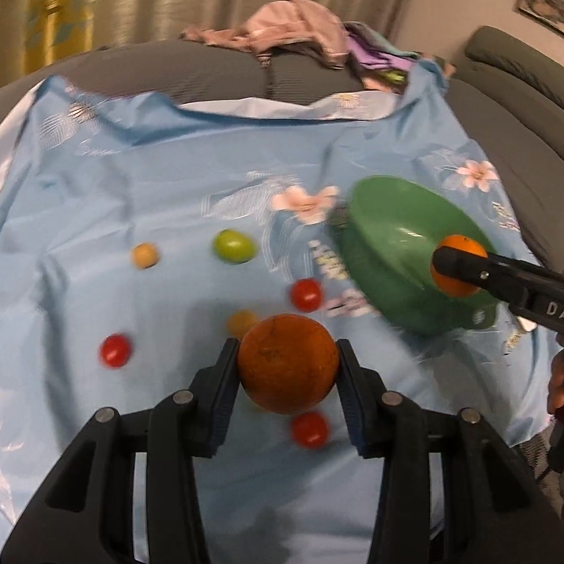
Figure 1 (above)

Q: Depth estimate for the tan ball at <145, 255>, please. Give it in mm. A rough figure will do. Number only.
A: 235
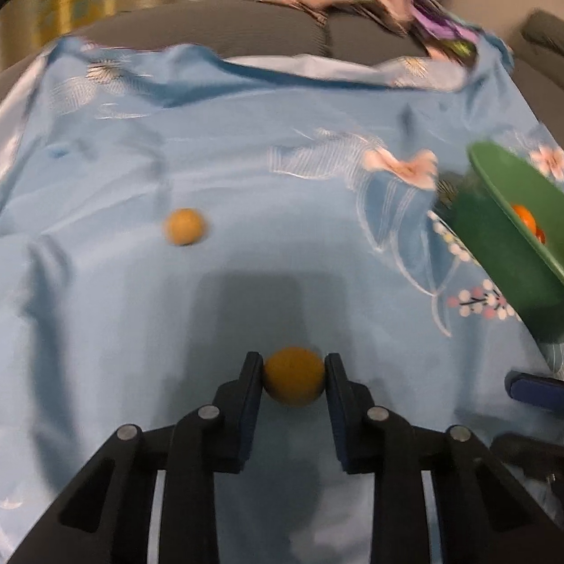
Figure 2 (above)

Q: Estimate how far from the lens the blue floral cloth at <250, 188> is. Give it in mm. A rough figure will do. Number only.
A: 187
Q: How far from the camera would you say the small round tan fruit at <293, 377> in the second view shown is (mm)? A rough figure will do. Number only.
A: 102
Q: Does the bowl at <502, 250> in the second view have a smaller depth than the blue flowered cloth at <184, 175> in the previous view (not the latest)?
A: Yep
